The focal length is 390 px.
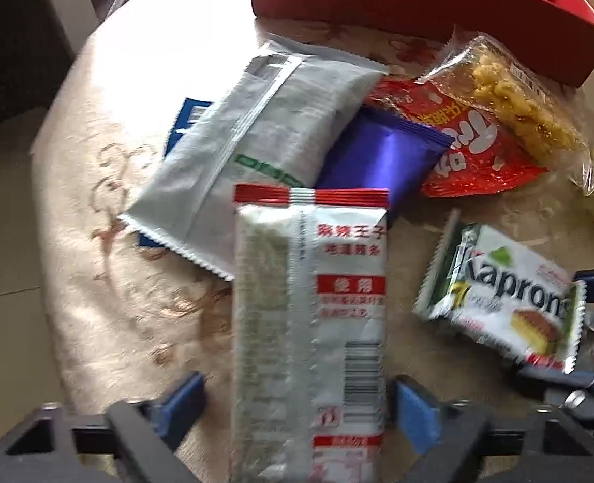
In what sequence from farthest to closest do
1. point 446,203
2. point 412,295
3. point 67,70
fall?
point 67,70, point 446,203, point 412,295

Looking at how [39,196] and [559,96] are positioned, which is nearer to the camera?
[39,196]

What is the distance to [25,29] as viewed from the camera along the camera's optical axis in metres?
0.331

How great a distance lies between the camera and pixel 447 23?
236 millimetres

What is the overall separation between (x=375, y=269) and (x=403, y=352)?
1.81 inches

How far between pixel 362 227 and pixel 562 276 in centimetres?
10.8

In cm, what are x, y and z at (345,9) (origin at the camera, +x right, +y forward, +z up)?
(3.5, 24.5, 17.1)

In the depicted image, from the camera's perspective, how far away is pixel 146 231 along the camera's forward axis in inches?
5.97

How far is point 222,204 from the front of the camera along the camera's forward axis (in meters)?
0.152

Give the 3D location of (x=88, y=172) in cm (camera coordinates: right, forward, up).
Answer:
(-11.8, 19.5, 4.3)

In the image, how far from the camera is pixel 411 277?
16.8 cm

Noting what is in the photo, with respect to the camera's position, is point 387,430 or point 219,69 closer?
point 387,430

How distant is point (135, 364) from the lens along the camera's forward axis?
0.149 meters

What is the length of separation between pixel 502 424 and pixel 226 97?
16.8 cm

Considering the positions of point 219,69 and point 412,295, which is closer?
point 412,295

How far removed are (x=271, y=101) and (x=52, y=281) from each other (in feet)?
0.453

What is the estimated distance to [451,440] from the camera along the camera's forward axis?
73 millimetres

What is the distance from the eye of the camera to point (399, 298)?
0.163 m

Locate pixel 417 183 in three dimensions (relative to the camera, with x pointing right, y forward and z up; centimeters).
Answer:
(5.3, 16.6, 2.7)

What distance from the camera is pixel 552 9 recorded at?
0.192 meters

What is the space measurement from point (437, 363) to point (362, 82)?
135 millimetres

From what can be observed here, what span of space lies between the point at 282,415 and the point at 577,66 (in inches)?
12.76

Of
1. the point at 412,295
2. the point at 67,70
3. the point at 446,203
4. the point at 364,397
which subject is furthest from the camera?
the point at 67,70
